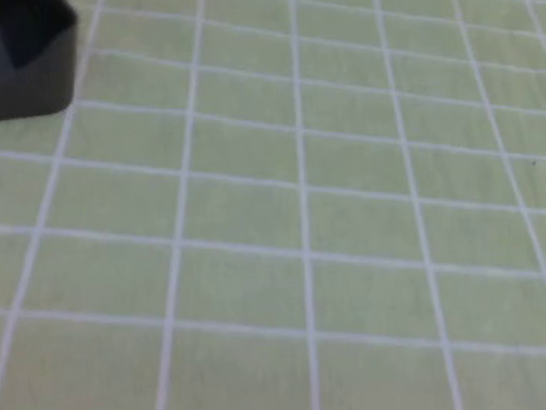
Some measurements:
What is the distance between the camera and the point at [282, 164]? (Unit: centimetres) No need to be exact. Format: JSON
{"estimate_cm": 38}
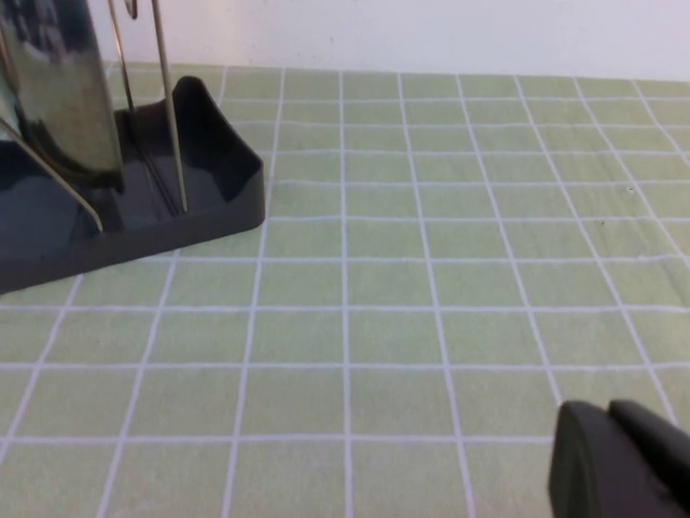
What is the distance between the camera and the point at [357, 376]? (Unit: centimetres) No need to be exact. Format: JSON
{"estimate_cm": 31}
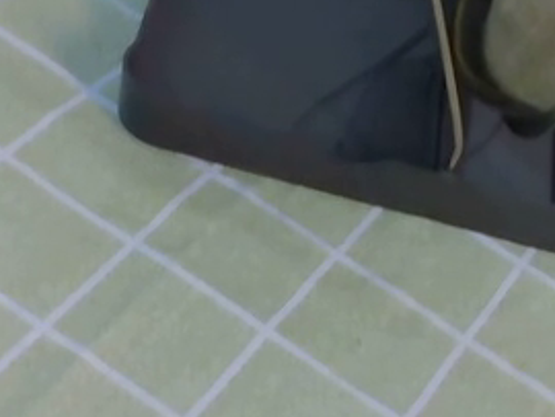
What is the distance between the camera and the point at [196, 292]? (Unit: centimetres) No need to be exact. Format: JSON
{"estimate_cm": 36}
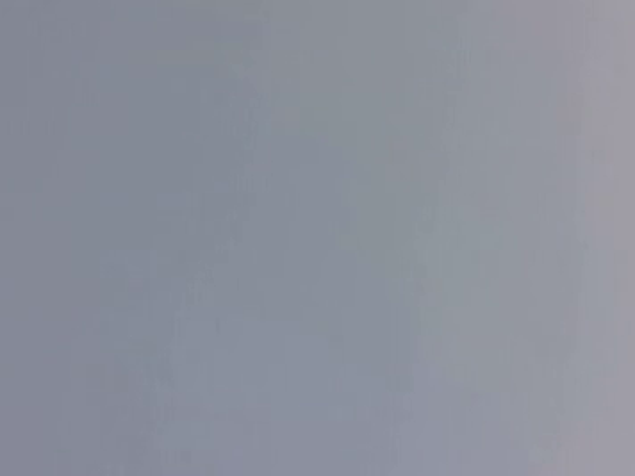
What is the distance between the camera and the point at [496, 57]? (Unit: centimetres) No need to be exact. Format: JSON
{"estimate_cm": 49}
